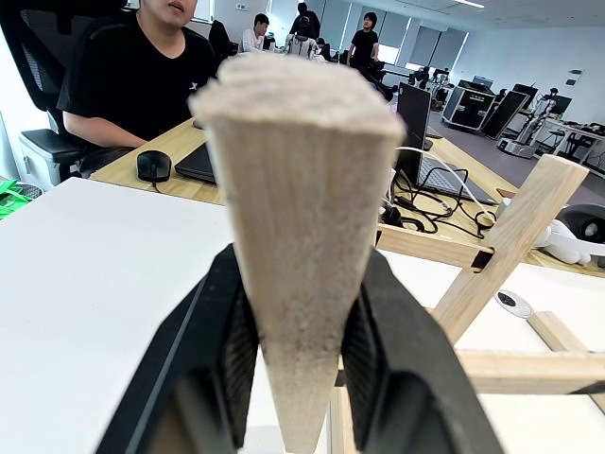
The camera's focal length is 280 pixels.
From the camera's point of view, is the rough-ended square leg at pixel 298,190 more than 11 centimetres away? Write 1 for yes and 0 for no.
0
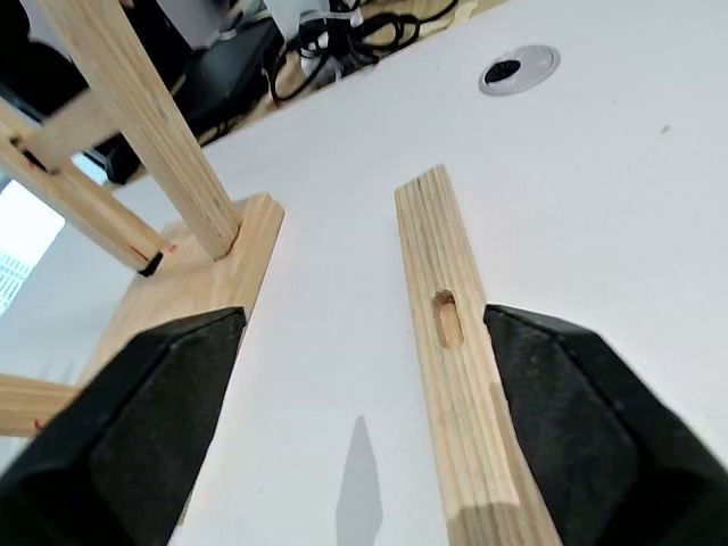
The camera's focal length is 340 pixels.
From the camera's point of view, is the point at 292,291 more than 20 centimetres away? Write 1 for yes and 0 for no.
1
